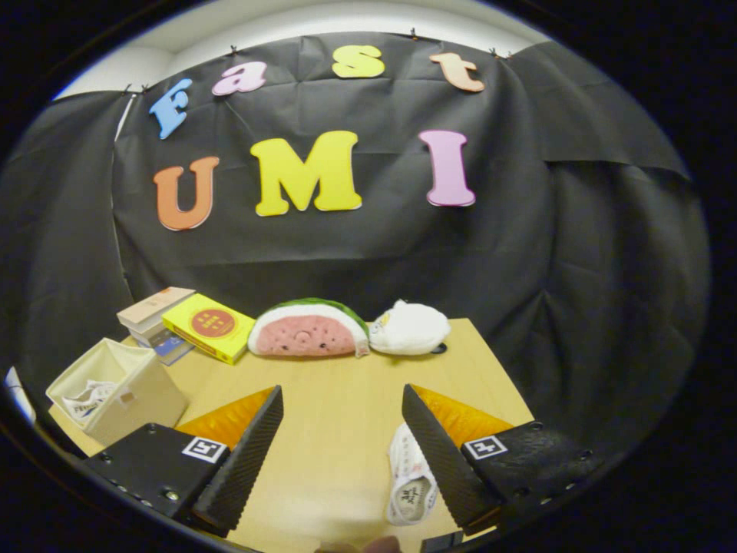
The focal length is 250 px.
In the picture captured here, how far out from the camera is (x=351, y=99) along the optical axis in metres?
0.630

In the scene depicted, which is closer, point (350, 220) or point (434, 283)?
point (350, 220)

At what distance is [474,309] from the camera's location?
0.877 metres

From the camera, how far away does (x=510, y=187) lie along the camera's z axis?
0.741m

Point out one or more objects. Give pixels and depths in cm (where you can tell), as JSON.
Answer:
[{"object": "wooden table", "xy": [333, 446], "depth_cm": 30.4}, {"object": "beige fabric storage box", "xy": [144, 395]}, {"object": "white shoe", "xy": [411, 481]}, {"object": "white plush", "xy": [410, 329], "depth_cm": 53.9}, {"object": "watermelon-slice plush", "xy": [309, 329], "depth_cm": 54.0}]

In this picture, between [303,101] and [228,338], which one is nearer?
[228,338]

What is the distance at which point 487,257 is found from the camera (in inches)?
32.17

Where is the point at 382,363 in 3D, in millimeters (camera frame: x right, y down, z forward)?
(36, 233, 545)

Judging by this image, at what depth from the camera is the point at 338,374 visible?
505 mm

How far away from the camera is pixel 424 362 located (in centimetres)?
54.2

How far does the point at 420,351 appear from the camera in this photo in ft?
1.745

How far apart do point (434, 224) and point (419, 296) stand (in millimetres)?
288

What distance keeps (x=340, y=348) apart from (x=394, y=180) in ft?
1.933

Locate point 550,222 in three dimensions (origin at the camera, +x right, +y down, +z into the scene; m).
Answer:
(0.749, -0.253, 0.775)

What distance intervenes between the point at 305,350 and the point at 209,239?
594 millimetres

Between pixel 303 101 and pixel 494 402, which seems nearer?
pixel 494 402

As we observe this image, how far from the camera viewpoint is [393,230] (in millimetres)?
777

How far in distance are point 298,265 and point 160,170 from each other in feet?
2.583
